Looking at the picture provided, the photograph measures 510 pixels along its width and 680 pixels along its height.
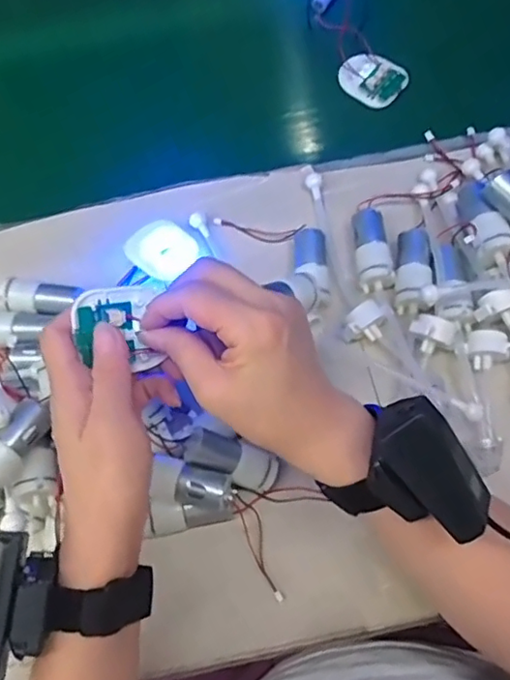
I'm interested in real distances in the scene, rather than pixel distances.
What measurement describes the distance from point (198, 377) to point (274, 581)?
16.1cm

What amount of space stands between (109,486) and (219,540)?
12.5 cm

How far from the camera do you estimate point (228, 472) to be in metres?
0.374

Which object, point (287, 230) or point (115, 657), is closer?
point (115, 657)

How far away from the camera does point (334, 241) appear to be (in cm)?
46.0

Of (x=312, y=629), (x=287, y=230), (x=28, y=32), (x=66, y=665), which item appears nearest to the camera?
(x=66, y=665)

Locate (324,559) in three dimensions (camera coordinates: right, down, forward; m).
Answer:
(0.045, 0.142, 0.380)

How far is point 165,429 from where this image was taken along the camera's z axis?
399mm

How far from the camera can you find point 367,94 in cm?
51.6

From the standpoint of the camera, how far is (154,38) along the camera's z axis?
2.496ft

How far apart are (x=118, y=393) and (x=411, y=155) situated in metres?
0.328

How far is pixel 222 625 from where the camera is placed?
37.2cm

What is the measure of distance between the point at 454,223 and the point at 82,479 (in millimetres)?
328

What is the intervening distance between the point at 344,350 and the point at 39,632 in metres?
0.261

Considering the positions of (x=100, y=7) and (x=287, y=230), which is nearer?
(x=287, y=230)

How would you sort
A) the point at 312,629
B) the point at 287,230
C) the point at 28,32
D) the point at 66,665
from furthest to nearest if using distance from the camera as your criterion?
the point at 28,32
the point at 287,230
the point at 312,629
the point at 66,665

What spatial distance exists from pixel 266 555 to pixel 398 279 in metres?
0.217

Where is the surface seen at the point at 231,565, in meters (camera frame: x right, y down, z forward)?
(-0.015, 0.146, 0.380)

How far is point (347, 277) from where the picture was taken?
17.69 inches

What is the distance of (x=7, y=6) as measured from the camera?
0.684m

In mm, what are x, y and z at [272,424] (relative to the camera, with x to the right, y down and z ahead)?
(9, 43, 297)

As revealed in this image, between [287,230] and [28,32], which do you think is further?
[28,32]

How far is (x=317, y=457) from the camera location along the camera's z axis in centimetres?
30.5
